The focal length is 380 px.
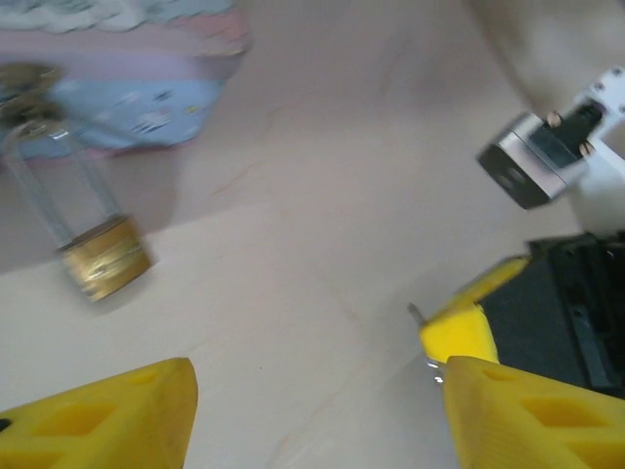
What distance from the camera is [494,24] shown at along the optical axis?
587mm

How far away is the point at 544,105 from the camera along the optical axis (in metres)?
0.574

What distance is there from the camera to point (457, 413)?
0.087 m

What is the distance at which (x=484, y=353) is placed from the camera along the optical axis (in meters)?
0.168

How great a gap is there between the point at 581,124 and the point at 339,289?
15.0 cm

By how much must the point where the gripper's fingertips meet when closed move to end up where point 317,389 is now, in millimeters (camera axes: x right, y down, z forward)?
(1, 50, 113)

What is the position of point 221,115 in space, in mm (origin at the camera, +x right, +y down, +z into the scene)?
(-58, -73, 240)

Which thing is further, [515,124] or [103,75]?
[515,124]

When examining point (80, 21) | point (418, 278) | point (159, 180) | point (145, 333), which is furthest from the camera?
point (418, 278)

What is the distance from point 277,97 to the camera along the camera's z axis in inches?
10.71

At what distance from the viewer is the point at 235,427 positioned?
178 millimetres

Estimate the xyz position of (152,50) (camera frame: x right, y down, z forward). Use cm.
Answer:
(-5.9, -6.7, 14.0)

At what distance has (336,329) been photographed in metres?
0.227

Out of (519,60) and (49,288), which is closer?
(49,288)

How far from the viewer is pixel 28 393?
144 millimetres

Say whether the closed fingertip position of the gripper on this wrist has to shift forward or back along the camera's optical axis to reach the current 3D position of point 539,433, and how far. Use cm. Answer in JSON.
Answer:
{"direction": "back", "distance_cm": 3.5}

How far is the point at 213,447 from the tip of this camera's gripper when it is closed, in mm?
108

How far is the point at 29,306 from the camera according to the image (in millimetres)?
153

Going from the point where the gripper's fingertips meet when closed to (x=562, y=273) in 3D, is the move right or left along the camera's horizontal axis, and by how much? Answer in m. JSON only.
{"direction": "right", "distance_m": 0.107}

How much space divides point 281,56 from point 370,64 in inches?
3.94

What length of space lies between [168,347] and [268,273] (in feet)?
0.214

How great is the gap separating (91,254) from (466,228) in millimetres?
290

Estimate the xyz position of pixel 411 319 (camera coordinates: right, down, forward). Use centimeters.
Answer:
(6.7, 6.0, 26.3)

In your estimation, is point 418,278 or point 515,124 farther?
point 418,278

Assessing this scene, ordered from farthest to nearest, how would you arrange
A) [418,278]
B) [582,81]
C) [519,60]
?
[519,60], [582,81], [418,278]

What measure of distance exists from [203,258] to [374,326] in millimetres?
115
